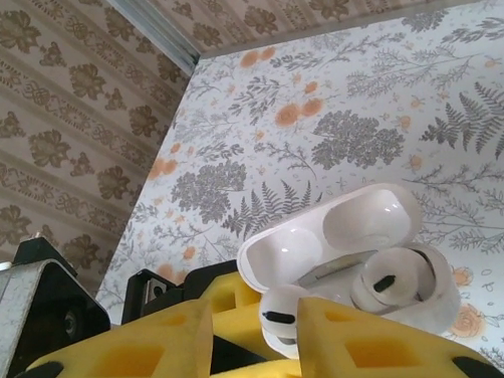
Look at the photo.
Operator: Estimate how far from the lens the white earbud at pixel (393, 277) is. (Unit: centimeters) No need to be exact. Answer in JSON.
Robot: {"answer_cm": 11}
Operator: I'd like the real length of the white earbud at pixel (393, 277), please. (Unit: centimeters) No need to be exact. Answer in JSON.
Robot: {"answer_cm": 2}
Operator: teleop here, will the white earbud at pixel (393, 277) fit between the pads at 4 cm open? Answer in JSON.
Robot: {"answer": true}
